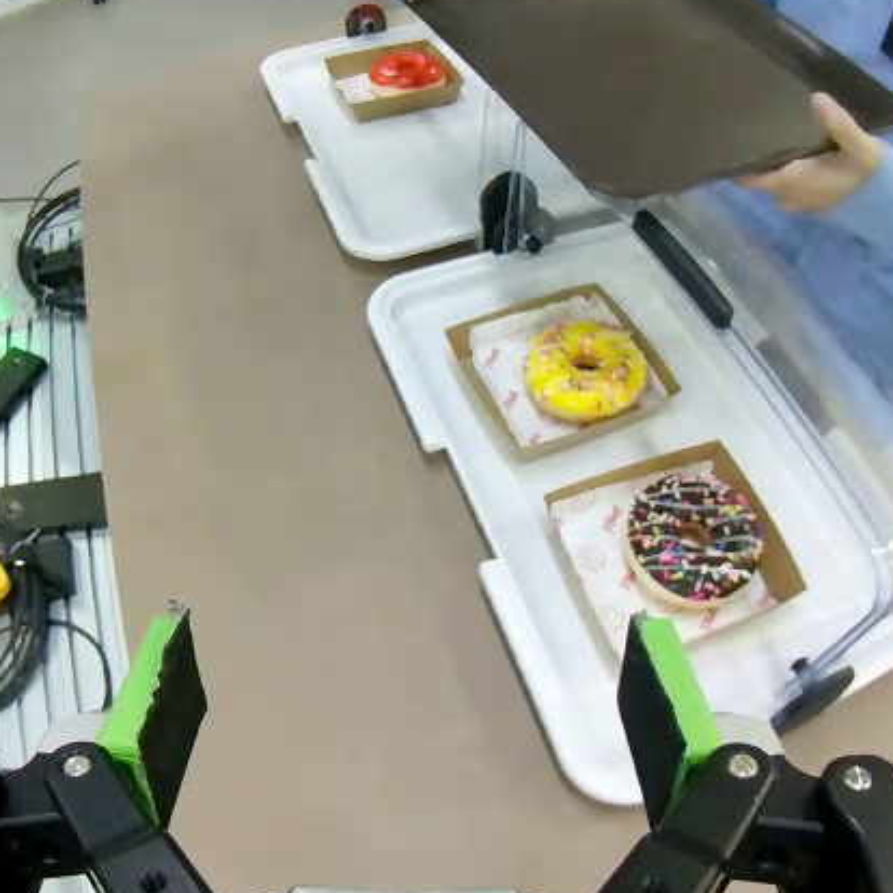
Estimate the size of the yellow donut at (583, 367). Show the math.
Real size ~ 9.4 cm
Edge pixels: (525, 372), (646, 372)
Size in pixels = 646 - 525 = 121 px
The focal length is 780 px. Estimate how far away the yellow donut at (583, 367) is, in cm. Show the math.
Depth = focal length * real size / size in pixels = 780 * 9.4 / 121 = 60.6 cm
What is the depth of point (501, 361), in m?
0.62
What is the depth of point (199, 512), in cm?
56.7
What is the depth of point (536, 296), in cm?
66.4
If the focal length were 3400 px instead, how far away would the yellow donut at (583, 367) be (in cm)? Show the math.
Depth = focal length * real size / size in pixels = 3400 * 9.4 / 121 = 264.1 cm
